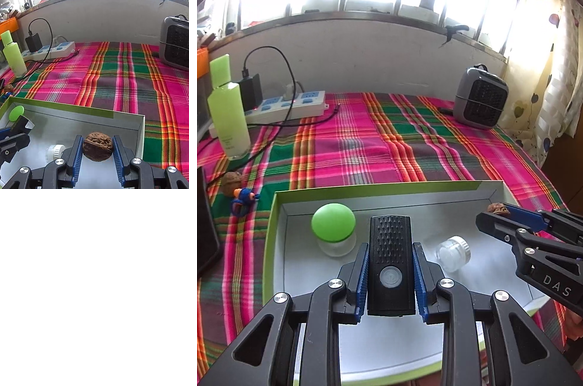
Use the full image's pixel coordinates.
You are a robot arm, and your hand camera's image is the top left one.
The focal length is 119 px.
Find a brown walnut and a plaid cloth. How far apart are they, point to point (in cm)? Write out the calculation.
Brown walnut: at (98, 149), depth ~ 10.6 cm
Plaid cloth: at (184, 103), depth ~ 17.7 cm
Difference in the image plane ~ 16.9 cm
Depth difference = 17.7 - 10.6 = 7.1 cm
Total distance = sqrt(difference in the image plane**2 + depth difference**2) = sqrt(16.9**2 + 7.1**2) = 18.3 cm
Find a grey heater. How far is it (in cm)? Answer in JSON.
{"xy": [181, 43], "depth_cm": 19.3}
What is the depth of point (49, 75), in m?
0.271
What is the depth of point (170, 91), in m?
0.199
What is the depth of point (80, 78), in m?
0.242
